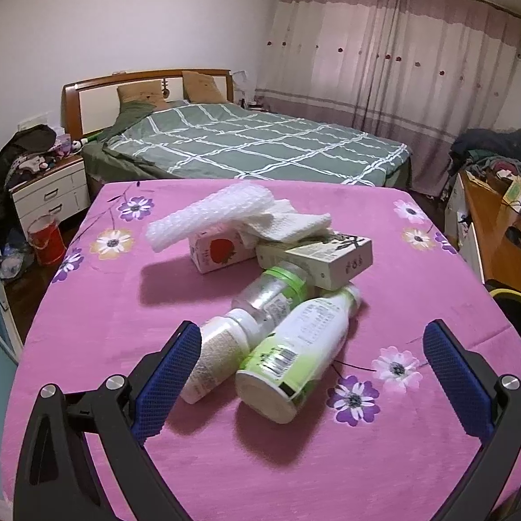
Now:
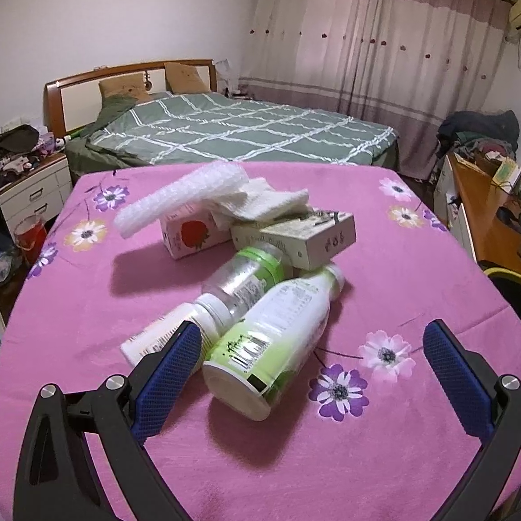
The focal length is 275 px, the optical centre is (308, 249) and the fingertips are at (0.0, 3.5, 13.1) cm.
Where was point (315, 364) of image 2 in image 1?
[333, 375]
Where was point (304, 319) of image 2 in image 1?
[327, 335]
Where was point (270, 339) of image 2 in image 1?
[298, 351]
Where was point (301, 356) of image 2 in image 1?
[324, 368]
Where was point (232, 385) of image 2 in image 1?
[263, 391]
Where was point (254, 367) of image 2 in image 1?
[284, 376]
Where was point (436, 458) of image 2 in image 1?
[440, 461]
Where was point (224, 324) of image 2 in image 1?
[254, 337]
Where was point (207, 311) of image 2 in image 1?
[238, 324]
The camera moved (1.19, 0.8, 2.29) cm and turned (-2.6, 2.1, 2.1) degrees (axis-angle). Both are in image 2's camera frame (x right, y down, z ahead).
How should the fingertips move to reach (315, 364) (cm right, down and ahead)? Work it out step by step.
Same point in image 1: (333, 375)
Lens distortion: too large to triangulate
Depth ≈ 20.3 cm
Right of the camera ≈ 0.5 cm
Down from the camera ≈ 9.0 cm
Offset = (right, down, depth) − fingertips = (0.5, 9.0, 20.3) − (0.0, 3.5, 13.1) = (0.5, 5.5, 7.2) cm
If I closed now, would that point be between the fingertips? no
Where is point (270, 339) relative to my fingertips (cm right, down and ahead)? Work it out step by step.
Same point in image 1: (298, 351)
Lens distortion: small
Without the rotation = (298, 351) rotated by (2.6, -2.1, -2.1) degrees = (292, 338)
Shift in x = 292 − 270 = 22 px
Pixels from centre = 292 − 308 = -16 px
Depth = (focal length × move right − pixels from centre × move ahead) / shift = (275 × 1.19 − (-16) × 2.29) / 22 = (327.25 − (-36.64)) / 22 = 363.89 / 22 = 16.5 cm
Right of the camera ≈ -2.4 cm
Down from the camera ≈ 5.6 cm
Offset = (right, down, depth) − fingertips = (-2.4, 5.6, 16.5) − (0.0, 3.5, 13.1) = (-2.4, 2.1, 3.4) cm
If I closed now, would that point be between the fingertips? no
